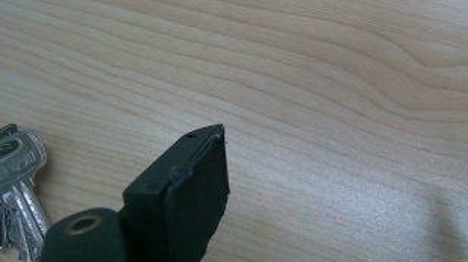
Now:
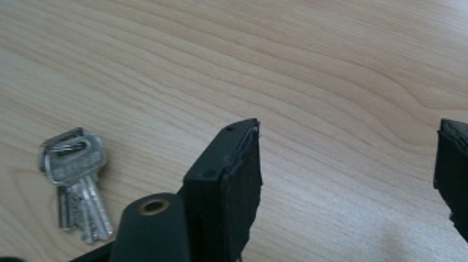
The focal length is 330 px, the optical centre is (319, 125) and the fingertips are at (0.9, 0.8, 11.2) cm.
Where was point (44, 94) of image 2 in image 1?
out of view
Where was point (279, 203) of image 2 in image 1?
[259, 194]
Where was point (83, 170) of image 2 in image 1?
[16, 174]
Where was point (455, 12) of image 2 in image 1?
out of view
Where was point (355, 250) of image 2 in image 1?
[353, 243]
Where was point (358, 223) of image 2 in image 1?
[355, 210]
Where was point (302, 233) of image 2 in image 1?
[288, 228]
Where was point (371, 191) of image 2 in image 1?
[369, 170]
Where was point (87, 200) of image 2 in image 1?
[22, 211]
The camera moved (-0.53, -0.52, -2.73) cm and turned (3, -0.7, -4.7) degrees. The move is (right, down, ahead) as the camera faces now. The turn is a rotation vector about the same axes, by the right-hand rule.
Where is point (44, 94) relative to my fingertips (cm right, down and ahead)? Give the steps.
In image 1: out of view, so can't triangulate
Estimated depth: about 19.0 cm
Right of the camera: about -16.0 cm
Down from the camera: about -1.8 cm
From the fingertips = (right, down, depth) - fingertips = (-16.0, -1.8, 19.0) - (0.9, 0.8, 11.2) = (-16.9, -2.6, 7.8) cm
Would the fingertips close on that exact spot? no
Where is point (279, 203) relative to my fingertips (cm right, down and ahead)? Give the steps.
In image 1: (259, 194)
Lens distortion: small
Corrected for the turn = (259, 194) rotated by (-3, 0.7, 4.7) degrees = (256, 207)
Disparity in x = 256 - 279 = -23 px
Pixels from centre = 256 - 319 = -63 px
Depth = (focal length * move right - pixels from centre * move ahead) / disparity = (330 * (-0.53) - (-63) * (-2.73)) / (-23) = (-174.9 - 171.99) / (-23) = -346.89 / (-23) = 15.1 cm
Right of the camera = (x - centre x) * depth / focal length = (279 - 319) * 15.1 / 330 = -1.8 cm
Down from the camera = (y - centre y) * depth / focal length = (203 - 125) * 15.1 / 330 = 3.6 cm
From the fingertips = (right, down, depth) - fingertips = (-1.8, 3.6, 15.1) - (0.9, 0.8, 11.2) = (-2.7, 2.8, 3.9) cm
Would the fingertips close on that exact spot? no
